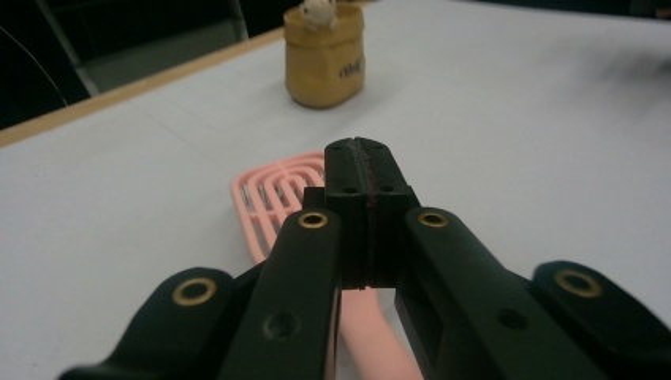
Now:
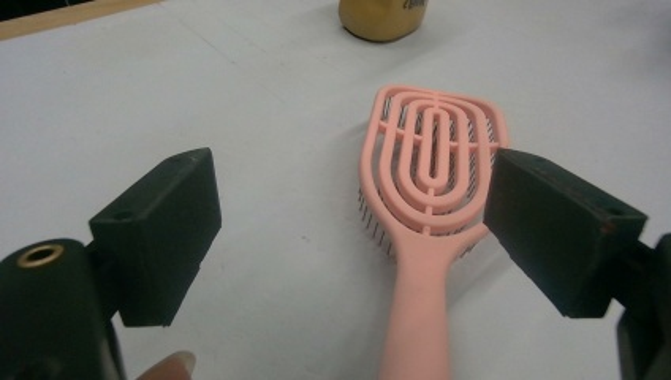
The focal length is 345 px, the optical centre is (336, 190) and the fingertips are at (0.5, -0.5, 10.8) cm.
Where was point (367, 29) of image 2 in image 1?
[312, 98]
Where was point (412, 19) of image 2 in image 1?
[351, 85]
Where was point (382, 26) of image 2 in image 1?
[323, 94]
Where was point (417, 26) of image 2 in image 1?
[358, 88]
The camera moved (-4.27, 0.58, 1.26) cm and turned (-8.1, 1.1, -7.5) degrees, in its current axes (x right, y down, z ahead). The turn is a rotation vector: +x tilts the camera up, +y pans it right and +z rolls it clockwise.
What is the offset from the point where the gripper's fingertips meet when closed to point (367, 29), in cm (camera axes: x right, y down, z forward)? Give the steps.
In image 1: (312, 98)
Lens distortion: small
Corrected for the turn = (312, 98) rotated by (8.1, -1.1, 7.5) degrees = (320, 40)
Disparity in x = 320 − 367 = -47 px
Pixels from centre = 320 − 336 = -16 px
Depth = (focal length × move right − pixels from centre × move ahead) ÷ disparity = (345 × (-4.27) − (-16) × 1.26) ÷ (-47) = (-1473.15 − (-20.16)) ÷ (-47) = -1452.99 ÷ (-47) = 30.9 cm
Right of the camera = (x − centre x) × depth ÷ focal length = (367 − 336) × 30.9 ÷ 345 = 2.8 cm
Down from the camera = (y − centre y) × depth ÷ focal length = (29 − 190) × 30.9 ÷ 345 = -14.4 cm
From the fingertips = (right, down, depth) − fingertips = (2.8, -14.4, 30.9) − (0.5, -0.5, 10.8) = (2.3, -13.9, 20.1) cm
Between the fingers? no
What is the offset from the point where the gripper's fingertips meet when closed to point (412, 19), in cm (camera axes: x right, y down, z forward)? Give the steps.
In image 1: (351, 85)
Lens distortion: small
Corrected for the turn = (351, 85) rotated by (8.1, -1.1, 7.5) degrees = (363, 32)
Disparity in x = 363 − 412 = -49 px
Pixels from centre = 363 − 336 = 27 px
Depth = (focal length × move right − pixels from centre × move ahead) ÷ disparity = (345 × (-4.27) − 27 × 1.26) ÷ (-49) = (-1473.15 − 34.02) ÷ (-49) = -1507.17 ÷ (-49) = 30.8 cm
Right of the camera = (x − centre x) × depth ÷ focal length = (412 − 336) × 30.8 ÷ 345 = 6.8 cm
Down from the camera = (y − centre y) × depth ÷ focal length = (19 − 190) × 30.8 ÷ 345 = -15.3 cm
From the fingertips = (right, down, depth) − fingertips = (6.8, -15.3, 30.8) − (0.5, -0.5, 10.8) = (6.3, -14.8, 20.0) cm
Between the fingers? no
